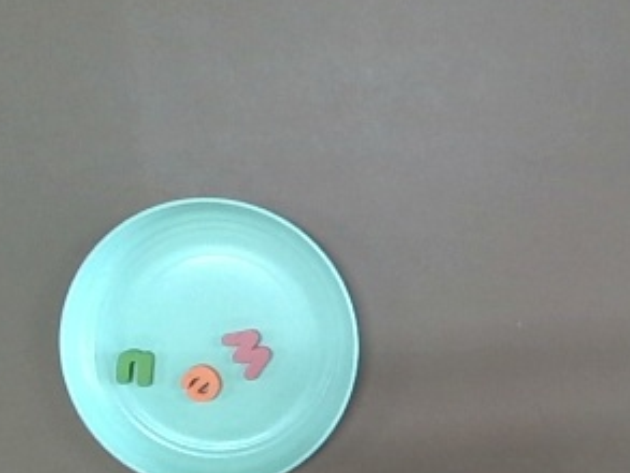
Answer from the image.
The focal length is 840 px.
Tell me the distance between the camera and the green plate at pixel 158,418.
1) 14 cm
2) 59 cm
3) 7 cm
4) 28 cm
2
What's the z-distance of point 342,469 from the camera?
1) 117 cm
2) 58 cm
2
depth of point 119,362
1) 27 cm
2) 59 cm
2
Tell me the distance between the camera and point 583,246.
1) 27 cm
2) 114 cm
3) 56 cm
3
